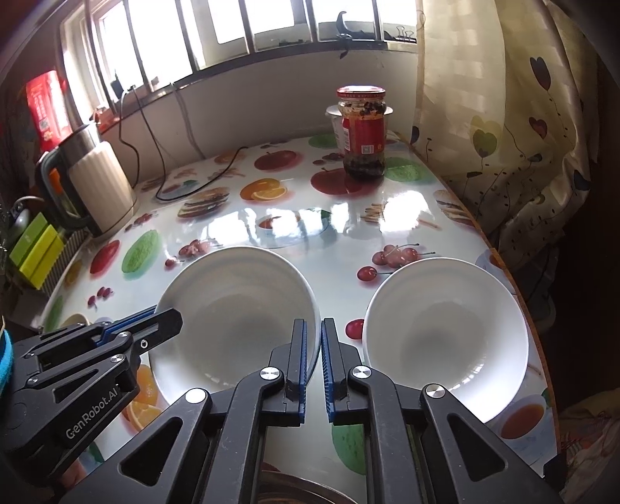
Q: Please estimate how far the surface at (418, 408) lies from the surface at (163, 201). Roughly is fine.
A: About 505 mm, straight-line.
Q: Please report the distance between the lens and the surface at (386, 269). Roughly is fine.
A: Maybe 222 mm.
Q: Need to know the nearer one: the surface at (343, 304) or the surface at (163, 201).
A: The closer one is the surface at (343, 304).
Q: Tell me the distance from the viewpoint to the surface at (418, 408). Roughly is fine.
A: Close to 61 mm.
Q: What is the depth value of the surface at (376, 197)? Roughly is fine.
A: It's 300 mm away.
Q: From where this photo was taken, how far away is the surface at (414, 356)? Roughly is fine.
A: The camera is 155 mm from the surface at (414, 356).
